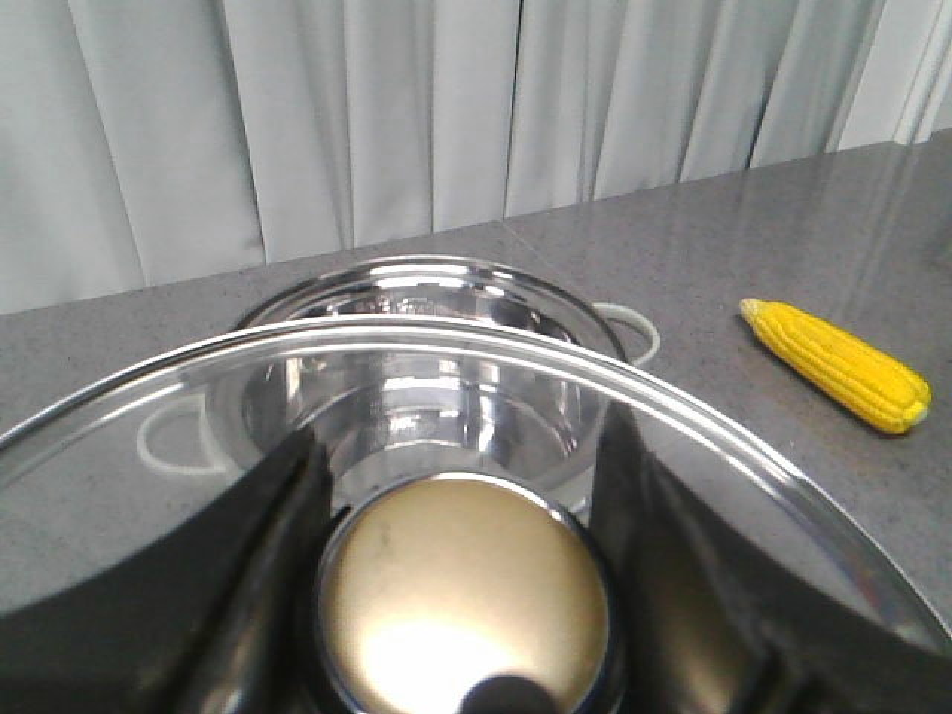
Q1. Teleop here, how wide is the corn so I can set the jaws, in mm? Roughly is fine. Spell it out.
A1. forty-nine millimetres

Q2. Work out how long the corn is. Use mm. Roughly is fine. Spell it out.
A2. one hundred seventy-three millimetres

